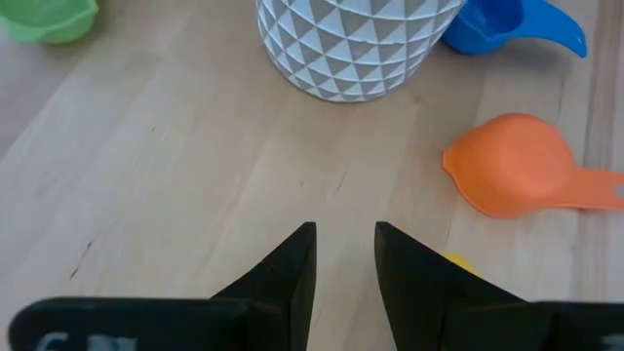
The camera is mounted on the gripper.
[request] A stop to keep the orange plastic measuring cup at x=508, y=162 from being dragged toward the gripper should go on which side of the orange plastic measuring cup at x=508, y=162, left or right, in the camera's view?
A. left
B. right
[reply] A
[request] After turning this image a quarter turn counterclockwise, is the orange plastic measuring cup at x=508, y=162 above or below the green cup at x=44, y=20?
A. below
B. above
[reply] B
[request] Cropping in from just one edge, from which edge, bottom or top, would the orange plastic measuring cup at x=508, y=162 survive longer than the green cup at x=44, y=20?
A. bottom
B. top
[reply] B
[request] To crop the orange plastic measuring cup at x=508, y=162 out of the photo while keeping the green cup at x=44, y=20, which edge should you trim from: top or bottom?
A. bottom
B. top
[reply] A
